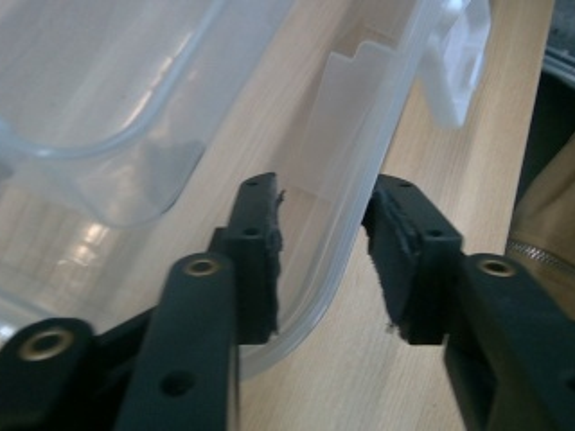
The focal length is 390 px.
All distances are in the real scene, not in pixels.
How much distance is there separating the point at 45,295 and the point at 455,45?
198mm

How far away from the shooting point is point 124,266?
177 millimetres

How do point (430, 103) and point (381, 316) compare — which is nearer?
point (430, 103)

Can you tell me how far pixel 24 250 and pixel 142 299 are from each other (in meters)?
0.06

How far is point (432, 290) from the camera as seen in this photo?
7.9cm

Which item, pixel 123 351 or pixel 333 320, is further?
pixel 333 320

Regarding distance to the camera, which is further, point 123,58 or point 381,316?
point 123,58

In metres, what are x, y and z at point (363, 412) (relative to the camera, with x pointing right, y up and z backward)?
(0.033, -0.086, -0.169)

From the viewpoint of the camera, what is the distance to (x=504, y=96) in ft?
0.79

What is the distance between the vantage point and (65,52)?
21.3cm

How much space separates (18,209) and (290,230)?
4.97 inches

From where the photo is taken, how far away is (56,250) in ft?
0.58

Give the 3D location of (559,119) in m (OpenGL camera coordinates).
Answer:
(0.234, 0.083, -0.328)

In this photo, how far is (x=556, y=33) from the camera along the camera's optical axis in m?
1.16

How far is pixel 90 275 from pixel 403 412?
15.1 centimetres

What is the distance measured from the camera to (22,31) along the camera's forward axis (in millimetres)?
213

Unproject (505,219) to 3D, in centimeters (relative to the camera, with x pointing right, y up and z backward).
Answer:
(12.0, -0.3, -21.1)

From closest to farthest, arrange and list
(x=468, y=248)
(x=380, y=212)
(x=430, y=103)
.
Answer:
(x=380, y=212), (x=430, y=103), (x=468, y=248)

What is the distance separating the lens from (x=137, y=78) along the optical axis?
214 millimetres

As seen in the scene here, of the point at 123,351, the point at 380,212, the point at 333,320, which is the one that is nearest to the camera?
the point at 123,351

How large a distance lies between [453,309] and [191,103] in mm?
175

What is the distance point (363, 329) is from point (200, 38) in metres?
0.18

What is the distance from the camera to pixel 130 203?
0.615 feet
